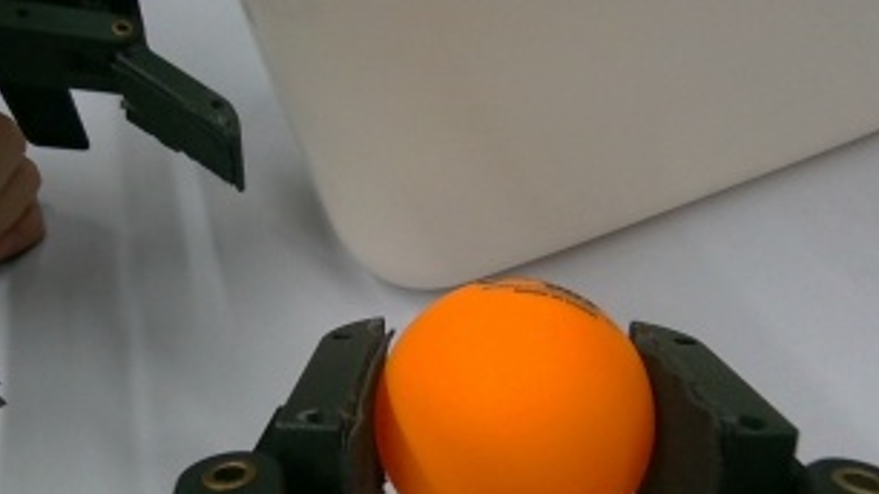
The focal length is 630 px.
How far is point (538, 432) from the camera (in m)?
0.07
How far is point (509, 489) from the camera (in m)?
0.07
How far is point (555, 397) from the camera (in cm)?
6.6
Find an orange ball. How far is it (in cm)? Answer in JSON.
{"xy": [515, 426], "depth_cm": 6.5}
